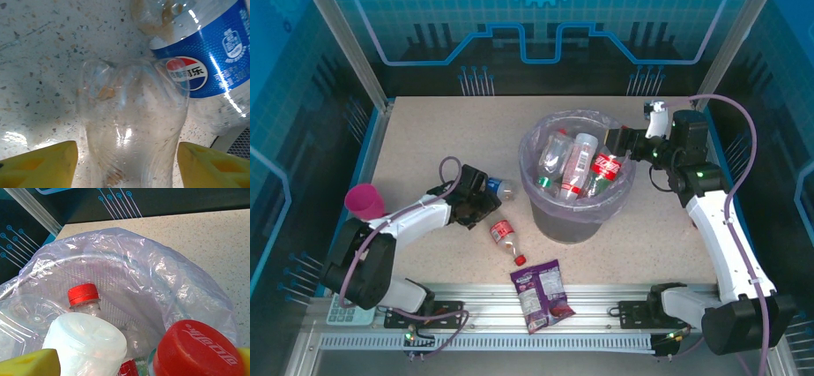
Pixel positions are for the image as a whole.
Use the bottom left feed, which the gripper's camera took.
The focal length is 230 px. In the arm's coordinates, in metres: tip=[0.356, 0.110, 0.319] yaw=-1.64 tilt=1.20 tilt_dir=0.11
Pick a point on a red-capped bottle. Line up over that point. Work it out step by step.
Red-capped bottle: at (198, 363)
Going straight down, the gripper lands at: (145, 360)
Offset right in the image ≈ 0.024 m
Offset up in the image ≈ -0.007 m
Image right, in the arm's axes = (cos(yaw), sin(yaw)) = (cos(-1.64), sin(-1.64)) = (-0.069, -0.998)
Image up, in the arm's axes = (-sin(yaw), cos(yaw)) = (0.998, -0.069)
Move = offset right * image right + offset up * image up = 0.024 * (-0.069, -0.998) + (-0.007) * (0.998, -0.069) = (-0.009, -0.023) m
New position = tip + move = (0.356, 0.110) + (-0.009, -0.023) = (0.347, 0.087) m
Distance to move = sqrt((-0.009)^2 + (-0.023)^2) = 0.025 m
Lined up before moving (within 0.02 m)? 0.025 >= 0.02, so no
